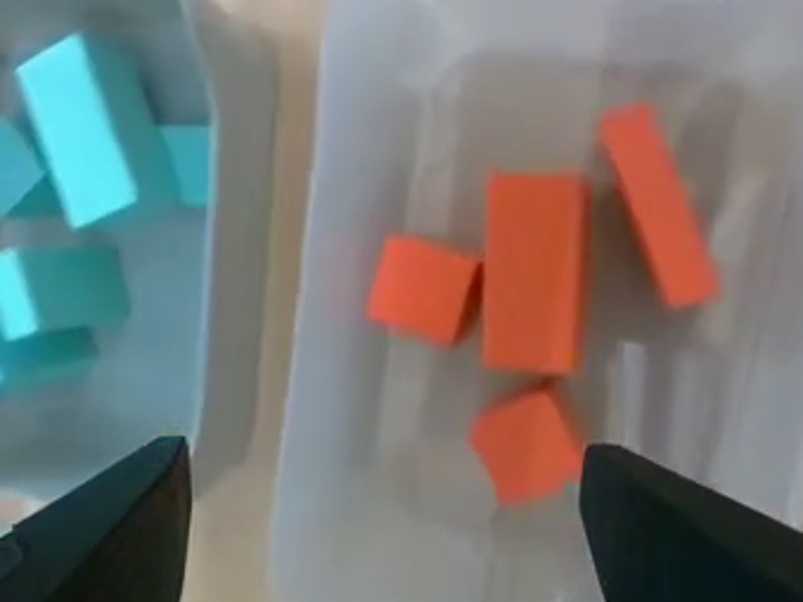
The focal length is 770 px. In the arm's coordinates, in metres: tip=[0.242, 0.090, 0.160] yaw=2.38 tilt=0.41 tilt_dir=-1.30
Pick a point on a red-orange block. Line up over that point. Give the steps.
Red-orange block: at (422, 295)
Where the gripper would land: (530, 349)
Error right in the image ≈ -0.034 m
Error up in the image ≈ 0.016 m
Image right, in the arm's axes = (cos(yaw), sin(yaw)) = (cos(2.38), sin(2.38)) = (-0.724, 0.690)
Image up, in the arm's axes = (-sin(yaw), cos(yaw)) = (-0.690, -0.724)
Move = error right · image right + error up · image up = -0.034 · (-0.724, 0.690) + 0.016 · (-0.690, -0.724) = (0.014, -0.035) m
Goal = tip + move = (0.242, 0.090) + (0.014, -0.035) = (0.256, 0.055) m
Length of the move = √(0.014² + (-0.035)²) = 0.038 m
Lined up already (within 0.02 m)? 0.038 ≥ 0.02, so no
